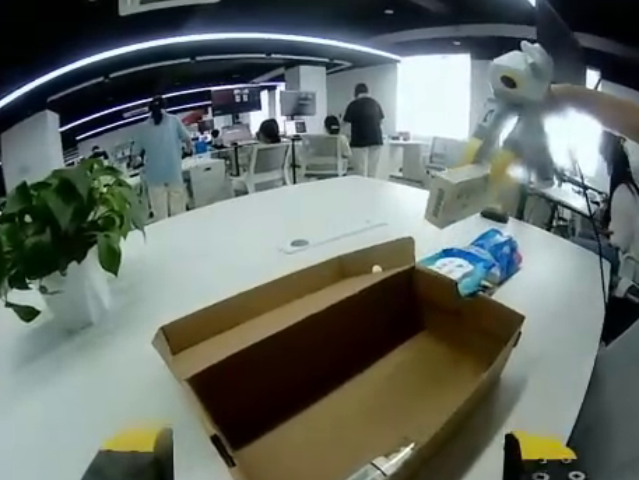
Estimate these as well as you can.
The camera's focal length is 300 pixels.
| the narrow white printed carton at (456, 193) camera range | 295 mm |
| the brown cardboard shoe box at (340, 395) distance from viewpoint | 273 mm |
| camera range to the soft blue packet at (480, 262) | 445 mm |
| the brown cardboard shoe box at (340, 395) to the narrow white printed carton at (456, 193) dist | 249 mm |
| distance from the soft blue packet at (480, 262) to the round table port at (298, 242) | 386 mm |
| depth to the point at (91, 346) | 358 mm |
